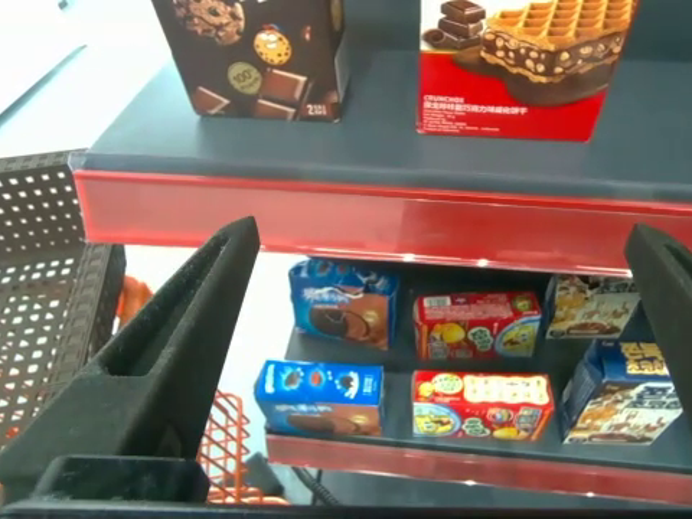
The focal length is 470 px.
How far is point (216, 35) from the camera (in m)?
0.237
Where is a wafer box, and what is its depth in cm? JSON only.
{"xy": [521, 56], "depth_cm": 22.0}
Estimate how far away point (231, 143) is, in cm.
25.4
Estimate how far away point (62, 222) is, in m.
0.431
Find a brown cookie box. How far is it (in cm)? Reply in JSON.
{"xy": [261, 71], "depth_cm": 24.9}
